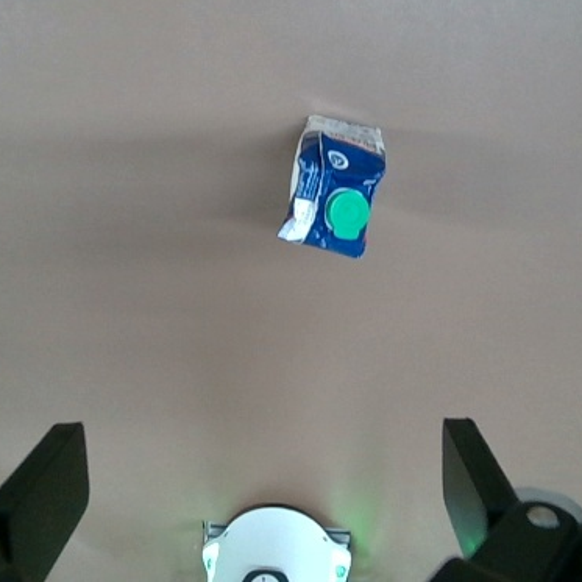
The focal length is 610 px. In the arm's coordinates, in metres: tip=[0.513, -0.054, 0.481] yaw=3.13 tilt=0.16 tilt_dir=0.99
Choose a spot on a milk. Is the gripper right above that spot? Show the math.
Milk: pixel (336, 189)
Where the gripper would land: (321, 192)
Offset right in the image ≈ 0.011 m
Offset up in the image ≈ 0.002 m
Image right, in the arm's axes = (cos(yaw), sin(yaw)) = (cos(3.13), sin(3.13)) = (-1.000, 0.012)
Image up, in the arm's axes = (-sin(yaw), cos(yaw)) = (-0.012, -1.000)
Move = offset right · image right + offset up · image up = 0.011 · (-1.000, 0.012) + 0.002 · (-0.012, -1.000) = (-0.011, -0.002) m
Target = tip + move = (0.513, -0.054) + (-0.011, -0.002) = (0.502, -0.056) m
Distance to move = √((-0.011)² + (-0.002)²) = 0.011 m
Lined up (within 0.02 m)? 0.011 < 0.02, so yes
